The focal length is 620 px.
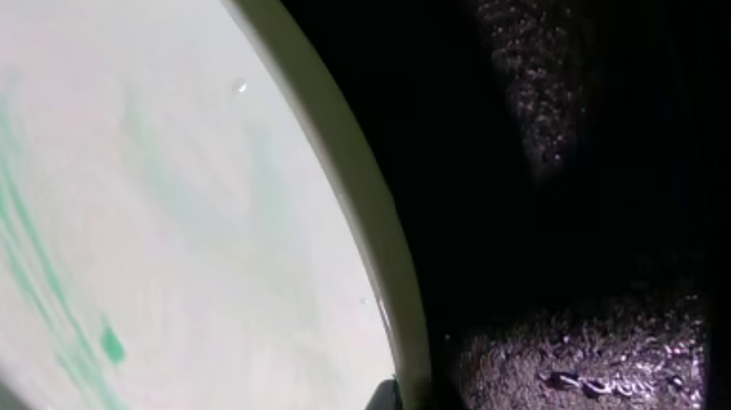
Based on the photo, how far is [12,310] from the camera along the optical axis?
17.3 cm

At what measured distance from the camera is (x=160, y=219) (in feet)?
0.43

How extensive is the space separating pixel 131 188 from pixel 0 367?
9.2 cm

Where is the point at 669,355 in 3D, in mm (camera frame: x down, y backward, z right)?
(23, -91, 47)

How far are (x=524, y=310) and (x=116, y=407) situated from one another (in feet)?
0.38

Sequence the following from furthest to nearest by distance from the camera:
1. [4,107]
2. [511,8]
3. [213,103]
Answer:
[4,107]
[213,103]
[511,8]

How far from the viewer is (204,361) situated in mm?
140

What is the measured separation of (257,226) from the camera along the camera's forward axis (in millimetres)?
117

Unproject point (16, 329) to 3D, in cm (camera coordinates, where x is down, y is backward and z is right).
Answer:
(3.4, -17.5, -9.6)

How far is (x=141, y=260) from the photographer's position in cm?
13.8

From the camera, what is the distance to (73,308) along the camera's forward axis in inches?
6.23

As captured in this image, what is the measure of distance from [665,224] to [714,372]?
2.4 cm

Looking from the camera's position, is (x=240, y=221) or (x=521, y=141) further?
(x=240, y=221)

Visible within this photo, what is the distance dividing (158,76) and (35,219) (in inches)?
2.39

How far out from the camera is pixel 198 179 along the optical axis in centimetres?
12.0

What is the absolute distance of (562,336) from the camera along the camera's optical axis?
101 millimetres

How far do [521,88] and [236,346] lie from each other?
0.268 ft

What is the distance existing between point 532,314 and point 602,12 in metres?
0.05

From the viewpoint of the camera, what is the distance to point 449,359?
0.375 ft

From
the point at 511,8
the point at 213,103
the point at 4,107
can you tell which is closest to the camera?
the point at 511,8

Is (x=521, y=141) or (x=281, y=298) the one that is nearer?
(x=521, y=141)

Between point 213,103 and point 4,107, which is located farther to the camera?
point 4,107

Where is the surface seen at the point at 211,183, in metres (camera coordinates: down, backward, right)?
(-0.004, -0.119, -0.029)
